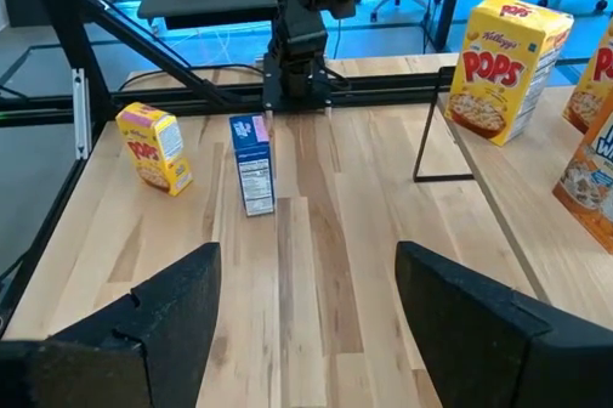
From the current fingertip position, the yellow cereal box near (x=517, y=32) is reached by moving 0.196 meters to the right, 0.064 meters up and 0.265 meters forward.
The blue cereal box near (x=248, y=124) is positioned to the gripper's left.
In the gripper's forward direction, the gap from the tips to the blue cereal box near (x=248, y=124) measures 0.400 meters.
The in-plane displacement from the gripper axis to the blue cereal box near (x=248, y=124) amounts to 0.046 meters to the left and 0.043 meters down.
